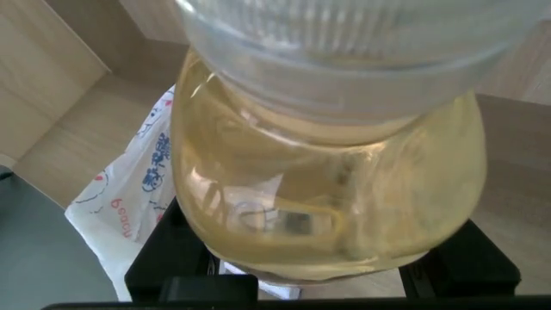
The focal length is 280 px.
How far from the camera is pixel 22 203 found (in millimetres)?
1606

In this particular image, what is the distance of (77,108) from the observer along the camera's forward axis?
2.369ft

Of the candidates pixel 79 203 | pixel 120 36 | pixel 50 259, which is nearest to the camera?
pixel 79 203

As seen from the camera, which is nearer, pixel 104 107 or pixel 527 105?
pixel 527 105

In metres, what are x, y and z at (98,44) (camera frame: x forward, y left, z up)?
(0.714, 0.449, 0.281)

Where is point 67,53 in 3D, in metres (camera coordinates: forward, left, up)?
(0.679, 0.502, 0.244)

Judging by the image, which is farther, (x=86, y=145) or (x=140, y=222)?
(x=86, y=145)

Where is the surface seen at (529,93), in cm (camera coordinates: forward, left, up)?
(41.4, -37.8, 9.0)

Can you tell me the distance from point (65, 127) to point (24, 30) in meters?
0.220

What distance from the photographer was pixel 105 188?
42.7 cm

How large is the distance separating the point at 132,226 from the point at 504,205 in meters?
0.535

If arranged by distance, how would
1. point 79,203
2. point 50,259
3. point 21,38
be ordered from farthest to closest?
point 50,259
point 21,38
point 79,203

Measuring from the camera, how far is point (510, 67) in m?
0.399

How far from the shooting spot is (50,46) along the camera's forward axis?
647 mm

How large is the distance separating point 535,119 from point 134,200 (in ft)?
2.083

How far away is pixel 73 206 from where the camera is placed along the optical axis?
39.3 centimetres

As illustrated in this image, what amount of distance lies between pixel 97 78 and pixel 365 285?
2.636 feet

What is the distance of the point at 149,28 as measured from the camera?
0.781 meters

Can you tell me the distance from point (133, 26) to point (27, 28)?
0.775 ft

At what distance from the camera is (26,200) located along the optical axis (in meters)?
1.621

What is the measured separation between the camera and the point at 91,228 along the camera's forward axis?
15.20 inches

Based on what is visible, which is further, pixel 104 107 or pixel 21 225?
pixel 21 225

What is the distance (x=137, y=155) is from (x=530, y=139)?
23.62 inches
